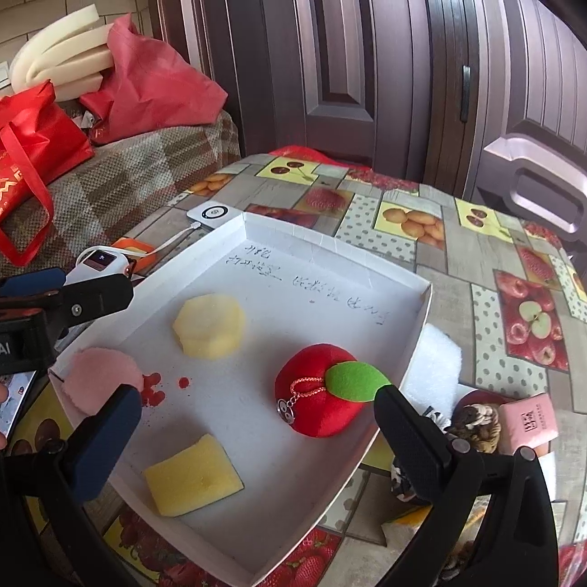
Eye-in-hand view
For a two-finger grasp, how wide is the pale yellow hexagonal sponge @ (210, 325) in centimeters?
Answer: about 6.6cm
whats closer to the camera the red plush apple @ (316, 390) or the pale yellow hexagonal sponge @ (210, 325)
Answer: the red plush apple
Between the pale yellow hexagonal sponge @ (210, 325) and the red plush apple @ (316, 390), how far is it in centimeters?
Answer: about 11.5cm
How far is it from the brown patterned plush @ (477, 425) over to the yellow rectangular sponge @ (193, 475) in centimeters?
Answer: about 22.6cm
